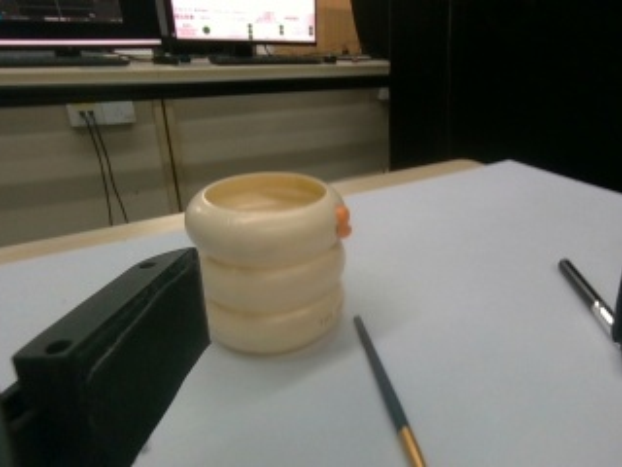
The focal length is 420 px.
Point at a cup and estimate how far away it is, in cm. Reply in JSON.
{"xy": [265, 218], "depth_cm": 24.0}
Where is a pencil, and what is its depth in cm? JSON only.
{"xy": [389, 394], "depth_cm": 24.5}
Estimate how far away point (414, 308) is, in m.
0.330
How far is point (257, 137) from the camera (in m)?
1.590
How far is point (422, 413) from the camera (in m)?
0.237
